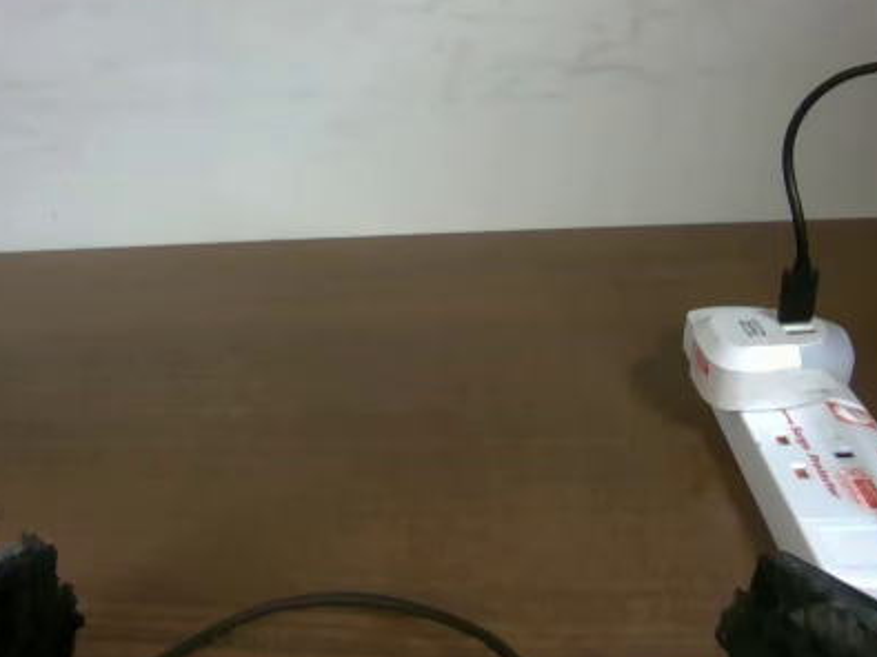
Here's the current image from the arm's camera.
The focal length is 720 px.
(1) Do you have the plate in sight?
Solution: Nope.
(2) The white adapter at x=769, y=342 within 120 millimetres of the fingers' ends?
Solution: Nope.
